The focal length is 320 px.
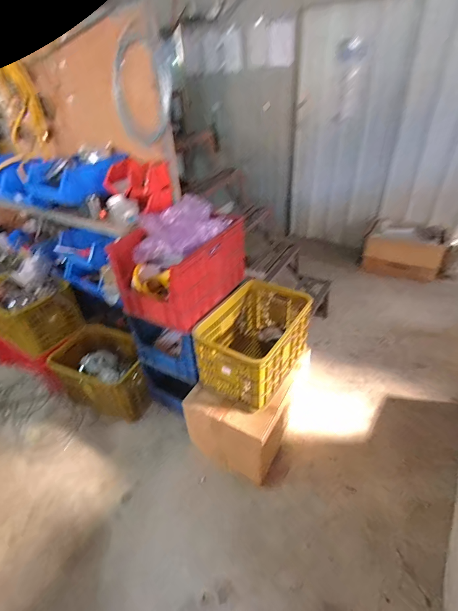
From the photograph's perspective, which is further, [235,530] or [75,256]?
[75,256]

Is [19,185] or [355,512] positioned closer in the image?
[355,512]

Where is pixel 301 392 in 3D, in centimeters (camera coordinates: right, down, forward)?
(44.0, 53.2, 195.0)

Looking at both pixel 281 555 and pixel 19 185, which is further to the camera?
pixel 19 185

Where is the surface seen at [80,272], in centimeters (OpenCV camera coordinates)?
(-81.5, -18.3, 175.2)

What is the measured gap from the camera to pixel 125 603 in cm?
117.4

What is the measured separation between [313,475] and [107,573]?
0.930 meters

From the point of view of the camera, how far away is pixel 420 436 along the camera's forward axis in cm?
166.1

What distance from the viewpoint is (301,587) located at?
1169mm

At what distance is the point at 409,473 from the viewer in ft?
4.854

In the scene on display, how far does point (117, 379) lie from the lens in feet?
5.556

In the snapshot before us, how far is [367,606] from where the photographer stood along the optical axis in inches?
44.19

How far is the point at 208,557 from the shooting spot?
1.241m

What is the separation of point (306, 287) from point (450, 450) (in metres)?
1.302

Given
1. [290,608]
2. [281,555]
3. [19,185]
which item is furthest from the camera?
[19,185]

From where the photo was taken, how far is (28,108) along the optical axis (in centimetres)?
167.3

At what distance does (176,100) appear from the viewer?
2106 mm

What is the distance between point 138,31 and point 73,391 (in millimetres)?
1698

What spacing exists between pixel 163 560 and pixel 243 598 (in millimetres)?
329

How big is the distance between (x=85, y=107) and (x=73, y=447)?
1721 mm

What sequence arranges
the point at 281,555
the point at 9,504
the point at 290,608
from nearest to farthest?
the point at 290,608, the point at 281,555, the point at 9,504

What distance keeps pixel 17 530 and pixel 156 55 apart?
1972mm

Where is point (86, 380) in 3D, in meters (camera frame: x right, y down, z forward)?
(-0.750, 0.393, 1.685)
